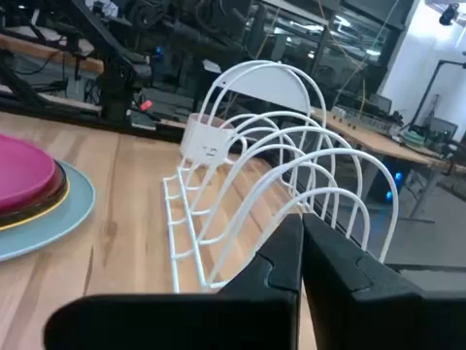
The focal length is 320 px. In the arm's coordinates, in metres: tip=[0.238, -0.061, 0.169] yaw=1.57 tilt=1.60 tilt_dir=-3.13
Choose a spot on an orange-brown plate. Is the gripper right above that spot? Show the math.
Orange-brown plate: at (55, 190)
Spot straight below the gripper: below the picture
Error right in the picture ≈ -0.224 m
Error up in the picture ≈ 0.234 m
Picture right, in the arm's axes = (cos(yaw), sin(yaw)) = (cos(1.57), sin(1.57)) = (0.001, 1.000)
Picture up, in the arm's axes = (-sin(yaw), cos(yaw)) = (-1.000, 0.001)
Move = error right × picture right + error up × picture up = -0.224 × (0.001, 1.000) + 0.234 × (-1.000, 0.001) = (-0.234, -0.224) m
New position = tip + move = (0.238, -0.061) + (-0.234, -0.224) = (0.004, -0.285) m
Distance to move = √((-0.234)² + (-0.224)²) = 0.324 m
Lined up (within 0.02 m)? 0.324 ≥ 0.02, so no
